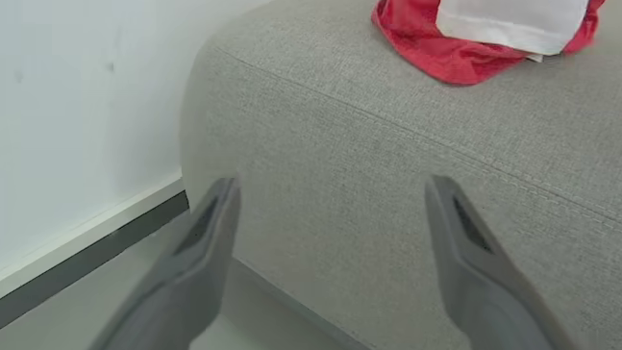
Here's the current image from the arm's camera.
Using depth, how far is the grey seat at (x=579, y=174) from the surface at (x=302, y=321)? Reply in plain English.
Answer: approx 376 mm
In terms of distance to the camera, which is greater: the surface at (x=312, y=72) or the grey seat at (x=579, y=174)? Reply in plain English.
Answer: I think the surface at (x=312, y=72).
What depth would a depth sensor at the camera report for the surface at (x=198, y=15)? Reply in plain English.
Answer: I'd estimate 587 mm.
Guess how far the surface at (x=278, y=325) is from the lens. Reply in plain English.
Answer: 562 mm, roughly.
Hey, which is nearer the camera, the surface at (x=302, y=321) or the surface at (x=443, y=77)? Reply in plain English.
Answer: It looks like the surface at (x=443, y=77) is nearer.
